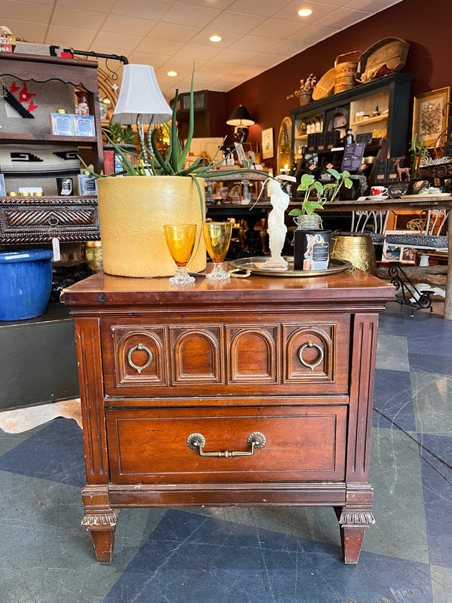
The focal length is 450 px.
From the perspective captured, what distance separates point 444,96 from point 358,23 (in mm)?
1910

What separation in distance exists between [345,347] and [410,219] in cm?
460

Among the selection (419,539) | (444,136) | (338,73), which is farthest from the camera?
(338,73)

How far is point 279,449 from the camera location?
105cm

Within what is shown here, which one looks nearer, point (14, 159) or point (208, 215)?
point (14, 159)

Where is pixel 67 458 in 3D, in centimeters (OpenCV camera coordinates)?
(-56, 56, 159)

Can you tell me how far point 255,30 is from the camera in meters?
5.89

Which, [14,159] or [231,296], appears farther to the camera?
[14,159]

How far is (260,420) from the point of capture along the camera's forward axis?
104 cm

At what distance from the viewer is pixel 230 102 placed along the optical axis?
9203 mm

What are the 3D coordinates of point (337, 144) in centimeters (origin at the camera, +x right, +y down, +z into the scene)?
(147, -206, 587)

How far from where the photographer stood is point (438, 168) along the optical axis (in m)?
3.90

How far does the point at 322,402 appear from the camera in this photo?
1.02 metres

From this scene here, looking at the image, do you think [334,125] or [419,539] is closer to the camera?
[419,539]

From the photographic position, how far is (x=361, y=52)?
5.64 metres

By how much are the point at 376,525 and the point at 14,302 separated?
1.68 meters

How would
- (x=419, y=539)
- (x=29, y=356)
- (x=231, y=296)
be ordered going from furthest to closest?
(x=29, y=356) → (x=419, y=539) → (x=231, y=296)

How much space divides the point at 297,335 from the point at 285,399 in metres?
0.15

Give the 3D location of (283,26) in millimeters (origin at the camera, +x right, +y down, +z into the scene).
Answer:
(747, -3561, 5801)

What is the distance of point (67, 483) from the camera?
144 cm

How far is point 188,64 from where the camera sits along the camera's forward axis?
7.29 metres

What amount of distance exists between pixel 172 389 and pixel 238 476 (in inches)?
10.6

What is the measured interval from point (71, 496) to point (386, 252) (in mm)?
4459
